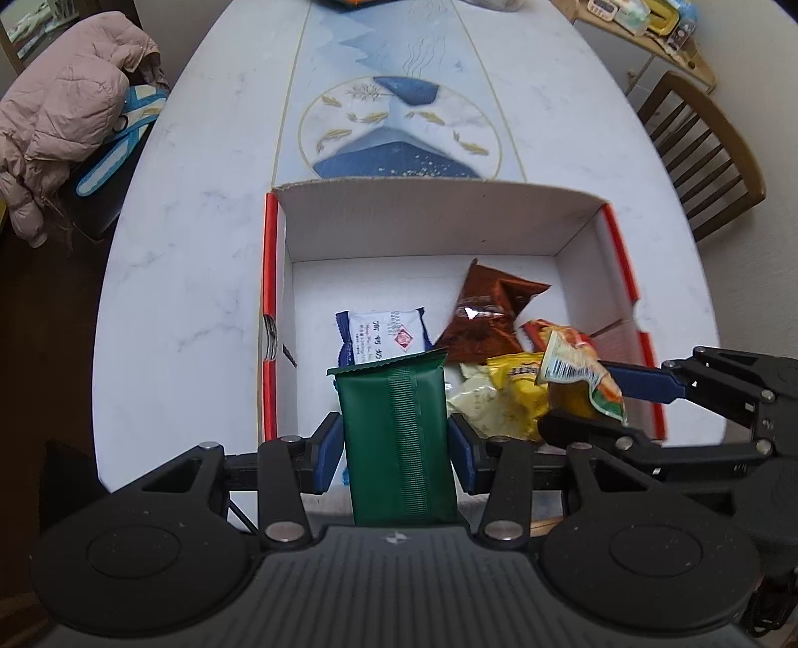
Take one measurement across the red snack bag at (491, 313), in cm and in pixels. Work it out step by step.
Real size ≈ 7.6 cm
Edge pixels: (472, 362), (508, 274)
Size in the image = sqrt((508 - 472)^2 + (362 - 274)^2) = 95 px
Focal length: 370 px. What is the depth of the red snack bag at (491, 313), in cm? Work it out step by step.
Depth = focal length * real size / size in the image = 370 * 7.6 / 95 = 29.6 cm
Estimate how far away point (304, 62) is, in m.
0.430
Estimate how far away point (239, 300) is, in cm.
32.0
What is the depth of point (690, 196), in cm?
81.2
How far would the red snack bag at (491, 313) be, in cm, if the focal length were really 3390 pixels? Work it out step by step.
Depth = focal length * real size / size in the image = 3390 * 7.6 / 95 = 271.2 cm
